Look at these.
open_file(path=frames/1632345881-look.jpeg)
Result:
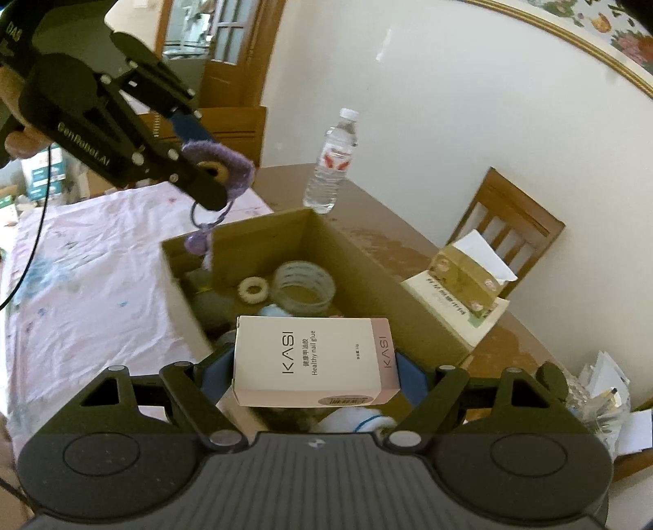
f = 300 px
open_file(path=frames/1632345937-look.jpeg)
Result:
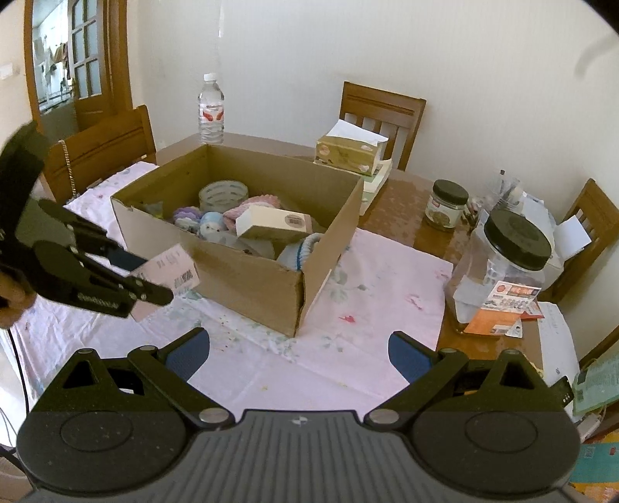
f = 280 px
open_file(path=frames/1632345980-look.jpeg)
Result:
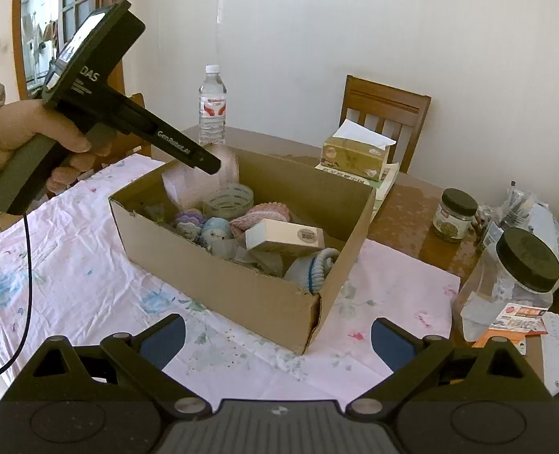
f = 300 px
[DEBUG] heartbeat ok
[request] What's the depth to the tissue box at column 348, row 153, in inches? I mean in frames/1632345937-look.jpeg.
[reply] 22.4
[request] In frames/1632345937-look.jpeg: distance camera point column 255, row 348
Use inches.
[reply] 11.8
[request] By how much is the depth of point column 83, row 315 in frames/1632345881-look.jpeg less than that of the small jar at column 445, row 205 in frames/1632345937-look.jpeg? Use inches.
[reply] 6.2
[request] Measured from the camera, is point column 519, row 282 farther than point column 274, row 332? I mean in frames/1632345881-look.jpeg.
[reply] yep
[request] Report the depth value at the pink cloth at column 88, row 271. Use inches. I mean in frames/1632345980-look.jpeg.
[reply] 14.7
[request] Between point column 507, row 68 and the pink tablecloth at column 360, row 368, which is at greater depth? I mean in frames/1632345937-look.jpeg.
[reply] point column 507, row 68
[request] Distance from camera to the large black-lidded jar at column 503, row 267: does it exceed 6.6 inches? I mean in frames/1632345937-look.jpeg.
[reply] yep
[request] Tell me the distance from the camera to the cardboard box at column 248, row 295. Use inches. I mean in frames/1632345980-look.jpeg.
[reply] 11.0
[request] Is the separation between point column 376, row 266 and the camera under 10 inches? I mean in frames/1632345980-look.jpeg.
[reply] nope
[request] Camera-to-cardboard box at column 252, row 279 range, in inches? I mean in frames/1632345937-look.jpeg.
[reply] 10.7
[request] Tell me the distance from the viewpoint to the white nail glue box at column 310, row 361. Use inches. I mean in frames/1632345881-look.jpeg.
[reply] 4.8
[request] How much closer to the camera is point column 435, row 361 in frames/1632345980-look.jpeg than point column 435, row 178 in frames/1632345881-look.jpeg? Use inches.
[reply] 46.2
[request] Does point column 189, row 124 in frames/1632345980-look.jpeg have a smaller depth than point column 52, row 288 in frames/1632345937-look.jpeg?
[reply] nope
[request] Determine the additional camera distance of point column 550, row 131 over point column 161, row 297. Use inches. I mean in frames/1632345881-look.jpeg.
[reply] 16.6
